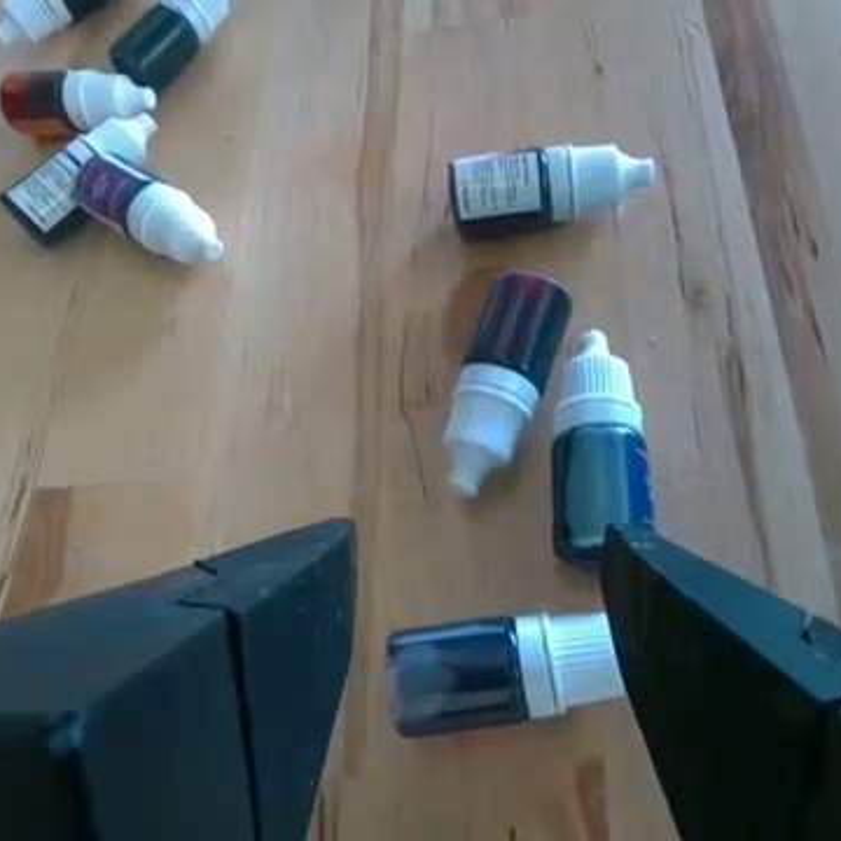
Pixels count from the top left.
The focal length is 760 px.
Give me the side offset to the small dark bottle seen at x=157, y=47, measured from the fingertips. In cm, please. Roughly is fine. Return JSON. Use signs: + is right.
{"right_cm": -9}
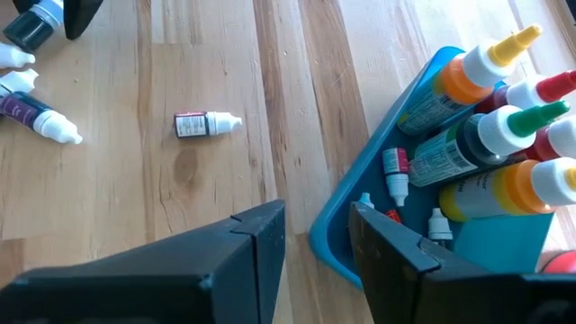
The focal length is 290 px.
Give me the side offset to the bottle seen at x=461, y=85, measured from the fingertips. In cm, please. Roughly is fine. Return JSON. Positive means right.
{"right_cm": 10}
